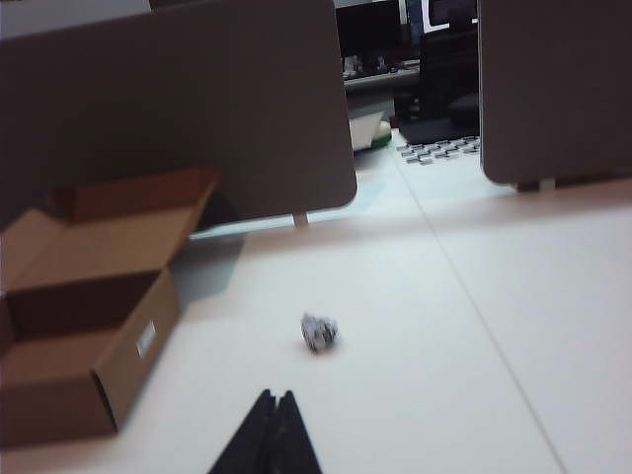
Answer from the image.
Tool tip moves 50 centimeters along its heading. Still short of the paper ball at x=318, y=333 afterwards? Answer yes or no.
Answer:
No
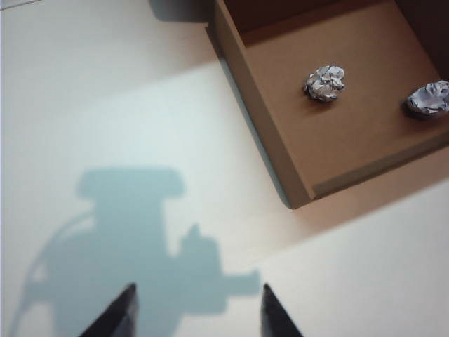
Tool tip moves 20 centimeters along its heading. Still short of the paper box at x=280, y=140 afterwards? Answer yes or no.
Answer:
No
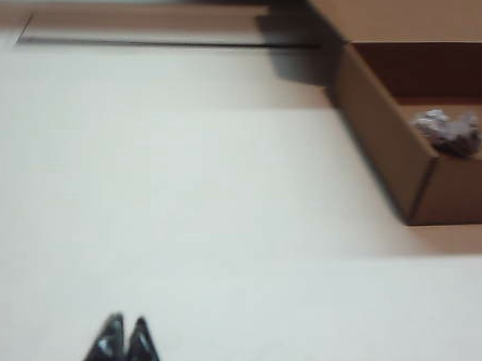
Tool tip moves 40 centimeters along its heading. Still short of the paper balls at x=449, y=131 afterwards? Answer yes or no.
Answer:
No
